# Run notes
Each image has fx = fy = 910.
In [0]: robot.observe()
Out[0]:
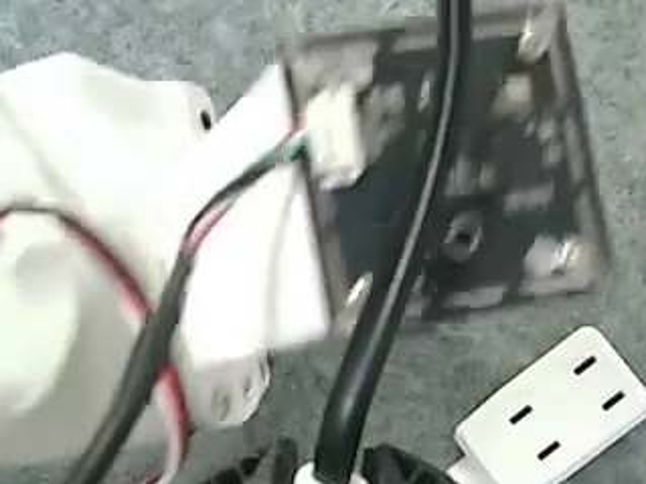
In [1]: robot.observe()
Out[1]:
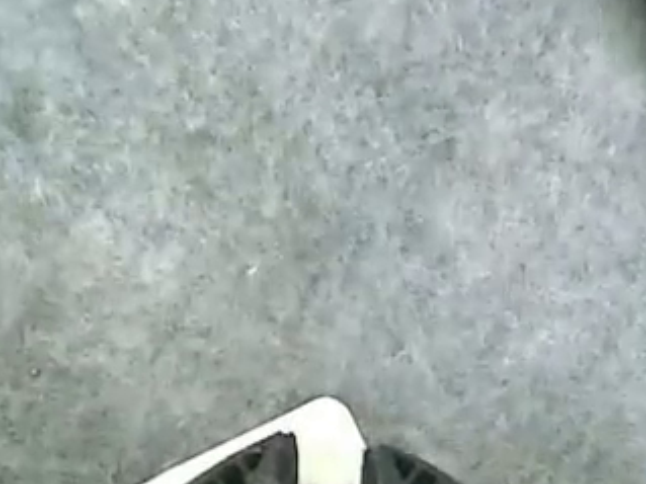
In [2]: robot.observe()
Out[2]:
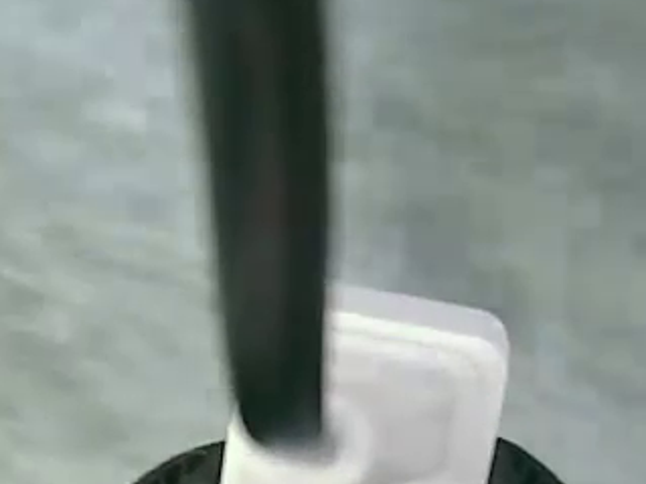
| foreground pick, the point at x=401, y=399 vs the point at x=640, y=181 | The point at x=401, y=399 |
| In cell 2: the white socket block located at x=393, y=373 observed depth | 10.9 cm |
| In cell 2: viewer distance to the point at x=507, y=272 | 15.5 cm |
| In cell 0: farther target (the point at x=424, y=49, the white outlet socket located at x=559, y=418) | The white outlet socket located at x=559, y=418 |
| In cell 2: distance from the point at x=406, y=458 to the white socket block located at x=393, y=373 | 1.1 cm |
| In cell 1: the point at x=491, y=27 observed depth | 16.4 cm |
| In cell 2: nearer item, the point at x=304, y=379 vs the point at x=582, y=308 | The point at x=304, y=379 |
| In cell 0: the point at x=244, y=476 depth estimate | 11.5 cm |
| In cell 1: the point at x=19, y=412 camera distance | 15.4 cm |
